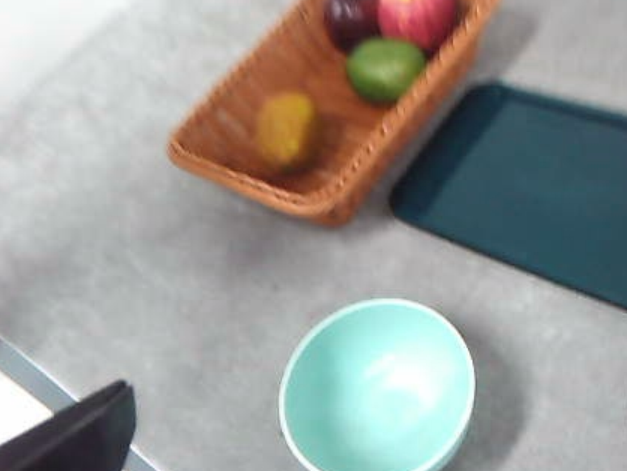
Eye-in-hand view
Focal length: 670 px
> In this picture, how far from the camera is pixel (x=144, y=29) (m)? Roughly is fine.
0.85 m.
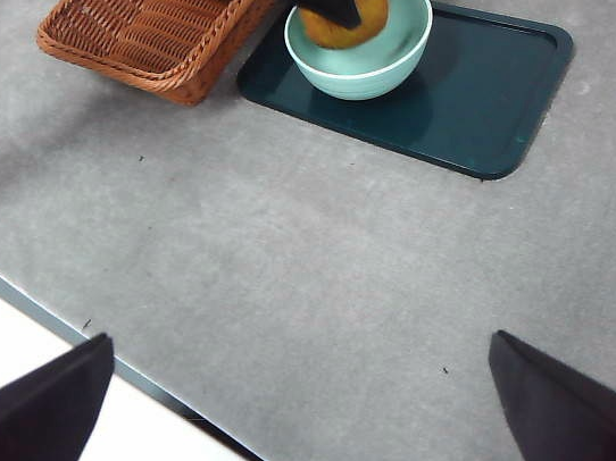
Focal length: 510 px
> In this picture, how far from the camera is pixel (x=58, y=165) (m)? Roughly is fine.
0.49 m.
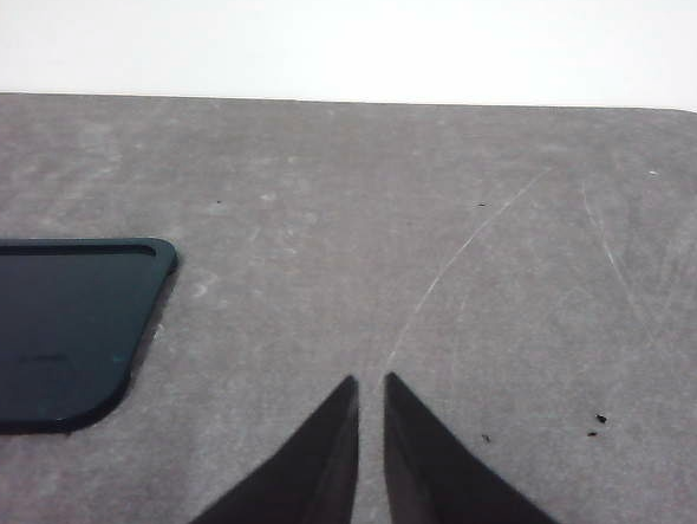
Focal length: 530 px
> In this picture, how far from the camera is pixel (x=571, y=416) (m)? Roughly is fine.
0.27 m.
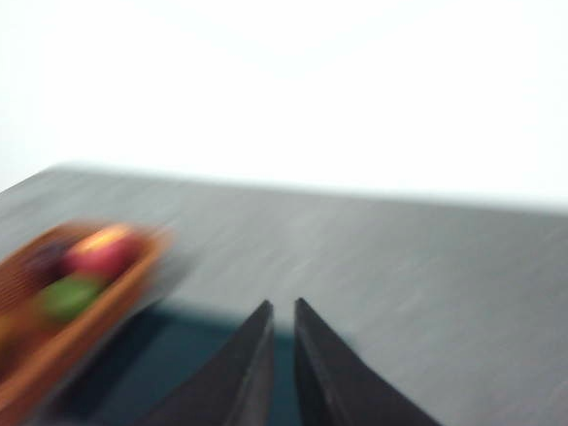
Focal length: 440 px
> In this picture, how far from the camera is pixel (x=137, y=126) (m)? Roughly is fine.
0.90 m.
